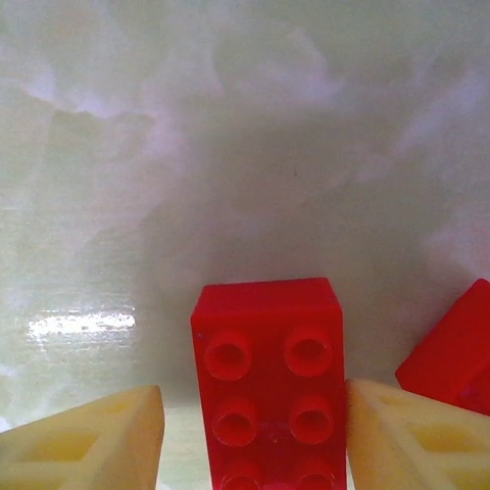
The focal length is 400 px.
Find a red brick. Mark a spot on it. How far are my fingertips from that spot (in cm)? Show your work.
Where the fingertips would meet: pixel (252, 401), depth: about 9.3 cm
Red brick: pixel (267, 388), depth: about 8.2 cm
Ahead = object depth - fingertip depth = 8.2 - 9.3 = -1.1 cm
Right of the fingertips: about 0.3 cm
Down from the fingertips: about -0.7 cm
Distance = sqrt(ahead^2 + right^2 + down^2) = sqrt((-1.1)^2 + 0.3^2 + (-0.7)^2) = 1.3 cm
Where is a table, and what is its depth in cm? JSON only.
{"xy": [68, 153], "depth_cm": 9.4}
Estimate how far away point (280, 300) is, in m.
0.084
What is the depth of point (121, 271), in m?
0.101
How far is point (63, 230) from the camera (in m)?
0.099
